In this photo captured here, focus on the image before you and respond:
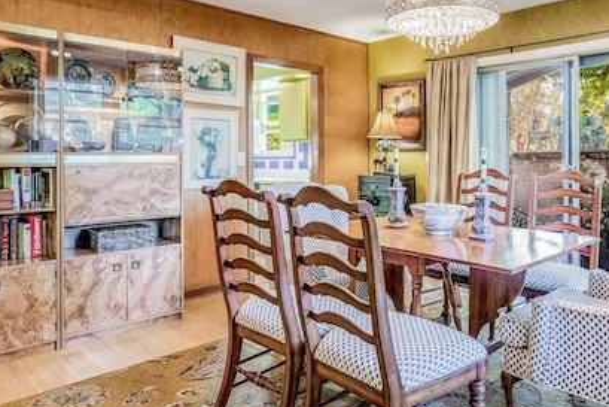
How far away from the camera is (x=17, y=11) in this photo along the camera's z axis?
3427 millimetres

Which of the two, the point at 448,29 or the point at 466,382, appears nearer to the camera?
the point at 466,382

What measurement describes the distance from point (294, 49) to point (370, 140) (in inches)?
53.8

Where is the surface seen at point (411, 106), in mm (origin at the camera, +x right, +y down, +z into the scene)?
(1102, -992, 5042)

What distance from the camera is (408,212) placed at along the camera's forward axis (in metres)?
5.09

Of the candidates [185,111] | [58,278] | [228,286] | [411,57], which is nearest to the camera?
[228,286]

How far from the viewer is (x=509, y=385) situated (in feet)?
6.89

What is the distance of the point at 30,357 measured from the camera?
325 cm

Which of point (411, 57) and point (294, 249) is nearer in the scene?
point (294, 249)

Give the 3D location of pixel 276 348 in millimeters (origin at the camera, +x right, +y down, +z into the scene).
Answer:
(-105, 583, 2133)

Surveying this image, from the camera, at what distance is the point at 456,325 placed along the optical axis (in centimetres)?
286

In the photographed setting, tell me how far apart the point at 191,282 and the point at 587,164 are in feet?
11.3

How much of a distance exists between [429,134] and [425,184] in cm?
55

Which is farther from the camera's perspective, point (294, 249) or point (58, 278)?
point (58, 278)

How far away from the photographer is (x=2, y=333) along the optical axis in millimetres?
3143

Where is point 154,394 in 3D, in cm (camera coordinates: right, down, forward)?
(-72, 93, 266)

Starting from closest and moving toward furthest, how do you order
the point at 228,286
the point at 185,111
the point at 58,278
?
the point at 228,286, the point at 58,278, the point at 185,111

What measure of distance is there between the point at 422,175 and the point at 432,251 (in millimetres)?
3043

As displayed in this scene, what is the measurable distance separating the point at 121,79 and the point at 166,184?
777 millimetres

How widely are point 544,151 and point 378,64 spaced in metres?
2.04

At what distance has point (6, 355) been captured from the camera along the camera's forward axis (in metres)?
3.19

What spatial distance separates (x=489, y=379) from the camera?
8.61 feet

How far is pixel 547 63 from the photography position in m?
4.06
